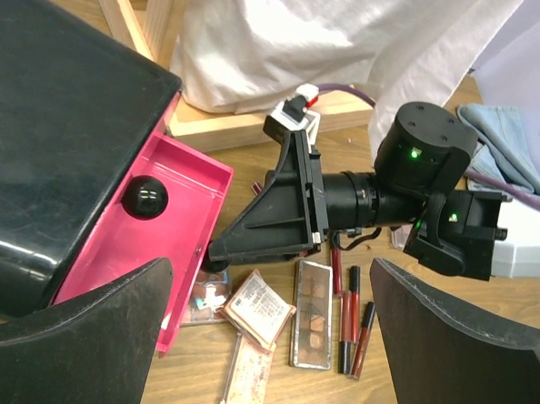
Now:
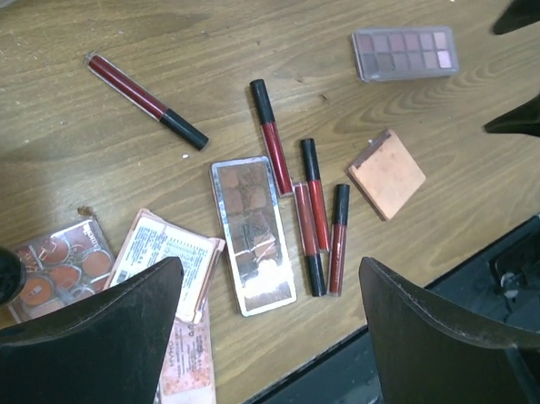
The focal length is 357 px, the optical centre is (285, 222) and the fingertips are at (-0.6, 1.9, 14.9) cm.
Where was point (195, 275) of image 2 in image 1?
[277, 321]
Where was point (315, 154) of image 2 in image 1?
[359, 278]
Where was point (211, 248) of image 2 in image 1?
[288, 309]
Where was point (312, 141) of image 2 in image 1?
[359, 268]
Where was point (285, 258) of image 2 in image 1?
[328, 337]
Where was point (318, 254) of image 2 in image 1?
[349, 343]
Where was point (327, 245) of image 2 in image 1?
[355, 339]
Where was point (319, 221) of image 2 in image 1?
[353, 320]
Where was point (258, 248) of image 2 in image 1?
[313, 322]
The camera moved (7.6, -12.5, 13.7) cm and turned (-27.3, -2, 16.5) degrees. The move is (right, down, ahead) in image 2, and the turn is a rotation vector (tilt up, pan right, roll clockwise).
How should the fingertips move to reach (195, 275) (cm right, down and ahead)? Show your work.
In image 1: (277, 321)
Lens distortion: small
Without the rotation = (277, 321) rotated by (27.3, 2, -16.5) degrees = (293, 146)
Parallax in y = 146 - 275 = -129 px
Pixels from centre = 146 - 222 = -76 px
Depth = (focal length * move down - pixels from centre * move ahead) / parallax = (357 * (-12.5) - (-76) * 13.7) / (-129) = (-4462.5 - (-1041.2)) / (-129) = -3421.3 / (-129) = 26.5 cm
Right of the camera = (x - centre x) * depth / focal length = (195 - 285) * 26.5 / 357 = -6.7 cm
Down from the camera = (y - centre y) * depth / focal length = (275 - 222) * 26.5 / 357 = 3.9 cm
From the fingertips = (right, down, depth) - fingertips = (-6.7, 3.9, 26.5) - (-0.6, 1.9, 14.9) = (-6.1, 2.0, 11.6) cm
Would closing now pinch that exact spot? no
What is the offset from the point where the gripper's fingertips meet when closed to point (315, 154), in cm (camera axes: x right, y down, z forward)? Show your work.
In image 1: (359, 278)
Lens distortion: small
Without the rotation = (359, 278) rotated by (27.3, 2, -16.5) degrees = (365, 78)
Parallax in y = 78 - 154 = -76 px
Pixels from centre = 78 - 222 = -144 px
Depth = (focal length * move down - pixels from centre * move ahead) / parallax = (357 * (-12.5) - (-144) * 13.7) / (-76) = (-4462.5 - (-1972.8)) / (-76) = -2489.7 / (-76) = 32.8 cm
Right of the camera = (x - centre x) * depth / focal length = (315 - 285) * 32.8 / 357 = 2.8 cm
Down from the camera = (y - centre y) * depth / focal length = (154 - 222) * 32.8 / 357 = -6.2 cm
From the fingertips = (right, down, depth) - fingertips = (2.8, -6.2, 32.8) - (-0.6, 1.9, 14.9) = (3.4, -8.1, 17.9) cm
Would closing now pinch that exact spot? no
